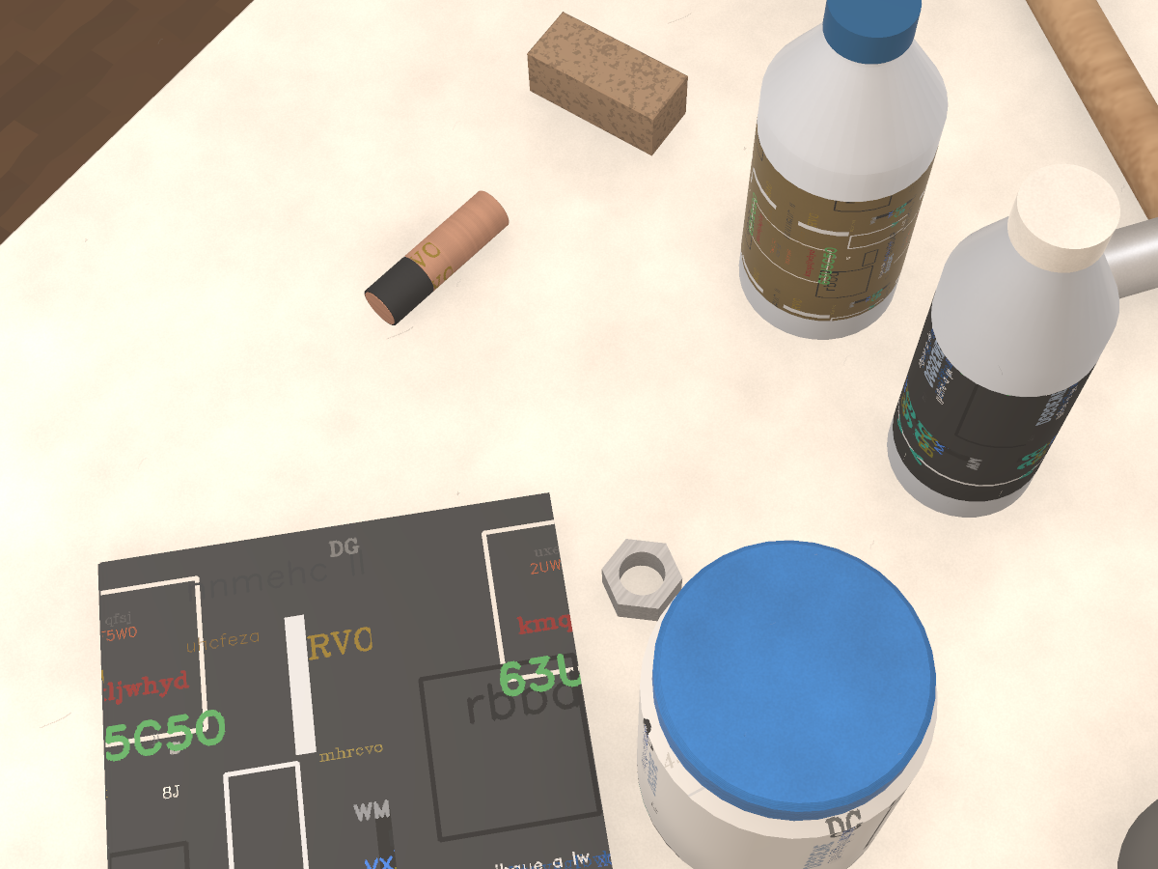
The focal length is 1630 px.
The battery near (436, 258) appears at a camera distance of 0.649 metres.
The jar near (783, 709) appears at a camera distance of 0.468 metres.
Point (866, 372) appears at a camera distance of 0.642 metres.
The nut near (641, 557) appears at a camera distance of 0.601 metres.
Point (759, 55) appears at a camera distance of 0.712 metres.
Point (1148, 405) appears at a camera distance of 0.633 metres.
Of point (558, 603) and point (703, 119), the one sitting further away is point (703, 119).
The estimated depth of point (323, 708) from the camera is 0.572 metres.
